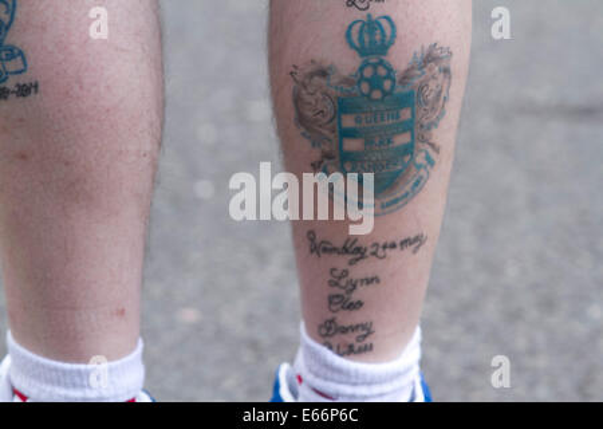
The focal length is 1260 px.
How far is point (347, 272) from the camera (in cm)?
82.4
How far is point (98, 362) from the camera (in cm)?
80.1
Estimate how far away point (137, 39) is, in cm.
76.8
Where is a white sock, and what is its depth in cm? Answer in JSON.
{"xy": [74, 377], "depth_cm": 79.7}
